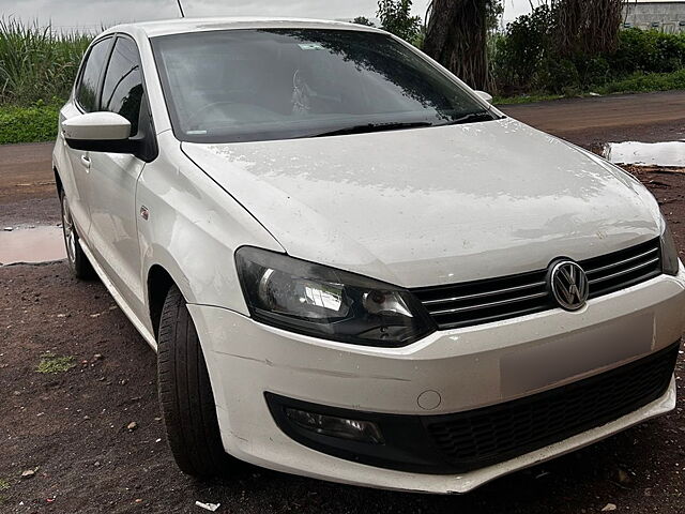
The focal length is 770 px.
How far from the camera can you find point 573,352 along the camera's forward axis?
84.7 inches

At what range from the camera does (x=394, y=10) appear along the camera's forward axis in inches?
647

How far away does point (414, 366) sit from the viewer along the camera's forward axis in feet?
6.58

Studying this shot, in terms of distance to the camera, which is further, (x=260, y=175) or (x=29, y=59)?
(x=29, y=59)

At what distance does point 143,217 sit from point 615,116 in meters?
11.0

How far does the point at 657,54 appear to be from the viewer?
60.6ft

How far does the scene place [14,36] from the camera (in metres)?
14.2

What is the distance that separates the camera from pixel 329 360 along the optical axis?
6.66ft

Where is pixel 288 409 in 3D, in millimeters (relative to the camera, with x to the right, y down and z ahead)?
(-151, 425, 2137)

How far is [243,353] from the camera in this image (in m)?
2.13

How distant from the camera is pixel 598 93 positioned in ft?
53.1

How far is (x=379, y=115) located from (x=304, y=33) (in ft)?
2.44

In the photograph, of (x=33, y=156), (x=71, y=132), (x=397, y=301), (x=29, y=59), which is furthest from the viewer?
(x=29, y=59)

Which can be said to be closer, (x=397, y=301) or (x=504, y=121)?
(x=397, y=301)

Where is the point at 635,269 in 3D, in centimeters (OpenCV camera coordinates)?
(90, 4, 235)

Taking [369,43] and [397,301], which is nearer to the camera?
[397,301]

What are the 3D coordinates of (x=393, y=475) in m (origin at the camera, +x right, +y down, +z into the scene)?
(0.14, 0.61, 2.13)

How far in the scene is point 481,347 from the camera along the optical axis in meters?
2.03

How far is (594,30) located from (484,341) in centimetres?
1501

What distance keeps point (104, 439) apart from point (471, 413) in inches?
62.3

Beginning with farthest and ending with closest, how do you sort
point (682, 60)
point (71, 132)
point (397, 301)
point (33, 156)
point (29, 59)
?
point (682, 60), point (29, 59), point (33, 156), point (71, 132), point (397, 301)

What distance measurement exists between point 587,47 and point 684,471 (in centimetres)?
1477

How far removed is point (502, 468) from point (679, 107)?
41.5 ft
